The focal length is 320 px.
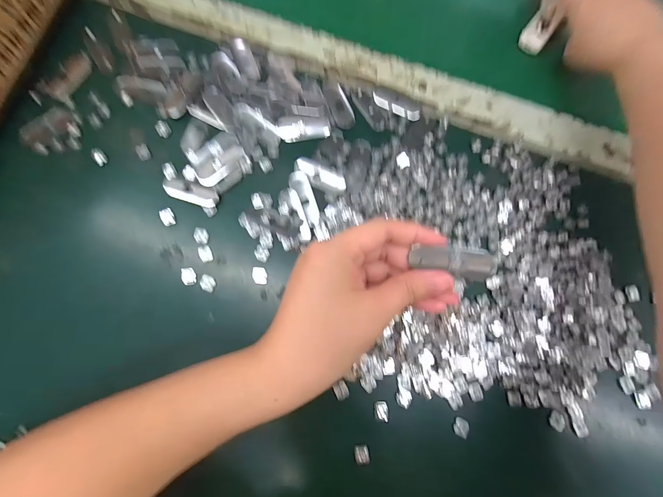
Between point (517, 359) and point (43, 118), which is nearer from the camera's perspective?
point (517, 359)

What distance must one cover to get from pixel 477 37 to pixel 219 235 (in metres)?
0.436

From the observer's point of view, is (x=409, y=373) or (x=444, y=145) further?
(x=444, y=145)

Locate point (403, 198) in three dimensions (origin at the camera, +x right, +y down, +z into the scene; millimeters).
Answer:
(67, -46, 296)

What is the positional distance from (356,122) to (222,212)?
0.156 metres

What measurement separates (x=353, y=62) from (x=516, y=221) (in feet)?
0.735

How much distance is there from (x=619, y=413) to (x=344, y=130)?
1.096ft

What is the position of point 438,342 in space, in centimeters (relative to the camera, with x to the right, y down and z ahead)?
(8.9, 7.8, 26.4)

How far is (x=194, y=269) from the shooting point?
27.6 cm

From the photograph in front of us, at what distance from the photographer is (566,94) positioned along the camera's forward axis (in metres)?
0.369

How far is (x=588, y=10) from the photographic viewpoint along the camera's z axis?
0.288 metres

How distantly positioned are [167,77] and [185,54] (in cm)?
3.1

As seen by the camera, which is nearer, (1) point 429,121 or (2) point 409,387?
(2) point 409,387

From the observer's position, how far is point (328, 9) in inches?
18.99

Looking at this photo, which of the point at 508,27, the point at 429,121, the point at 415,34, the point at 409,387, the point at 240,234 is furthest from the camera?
the point at 415,34

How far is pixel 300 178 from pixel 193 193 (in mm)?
99

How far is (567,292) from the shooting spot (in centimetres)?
27.4

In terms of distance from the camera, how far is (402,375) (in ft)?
0.851

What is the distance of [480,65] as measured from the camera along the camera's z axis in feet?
1.451

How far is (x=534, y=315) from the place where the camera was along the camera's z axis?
27.0cm

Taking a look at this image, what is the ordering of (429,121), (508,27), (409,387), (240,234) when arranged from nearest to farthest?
(409,387) → (240,234) → (429,121) → (508,27)

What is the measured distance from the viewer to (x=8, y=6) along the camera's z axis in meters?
0.275

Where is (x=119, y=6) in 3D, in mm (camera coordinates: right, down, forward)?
(-224, -255, 335)
